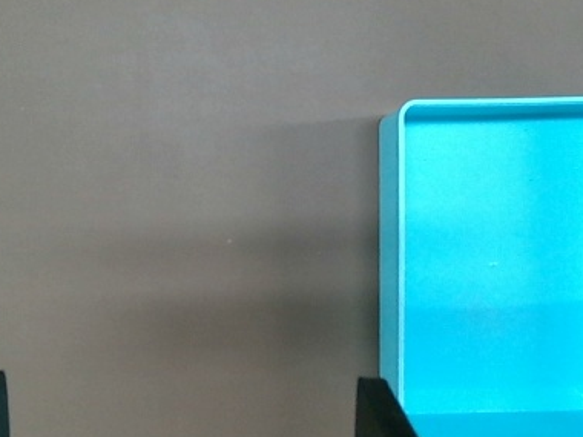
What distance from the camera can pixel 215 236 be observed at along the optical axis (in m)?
0.582

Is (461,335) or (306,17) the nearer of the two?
(306,17)

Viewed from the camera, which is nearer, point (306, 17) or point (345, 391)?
point (306, 17)

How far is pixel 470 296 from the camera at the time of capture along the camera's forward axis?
61.5 cm

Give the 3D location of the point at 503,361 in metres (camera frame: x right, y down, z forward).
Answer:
(0.209, 0.141, 0.627)

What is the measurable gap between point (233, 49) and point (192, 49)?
4.0cm

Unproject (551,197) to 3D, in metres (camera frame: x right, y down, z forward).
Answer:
(0.252, -0.022, 0.608)

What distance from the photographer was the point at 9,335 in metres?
0.575

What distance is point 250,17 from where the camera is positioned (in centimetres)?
55.6

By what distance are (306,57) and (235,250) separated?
200mm

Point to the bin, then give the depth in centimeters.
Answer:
(390, 267), 53.9 centimeters

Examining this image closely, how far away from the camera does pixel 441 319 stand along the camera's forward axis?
615 millimetres

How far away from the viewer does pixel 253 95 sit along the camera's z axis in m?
0.567

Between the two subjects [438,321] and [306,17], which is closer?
[306,17]

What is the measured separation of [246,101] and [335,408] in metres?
0.320

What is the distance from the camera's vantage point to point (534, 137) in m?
0.598

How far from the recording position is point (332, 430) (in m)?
0.622

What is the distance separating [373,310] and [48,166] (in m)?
0.350
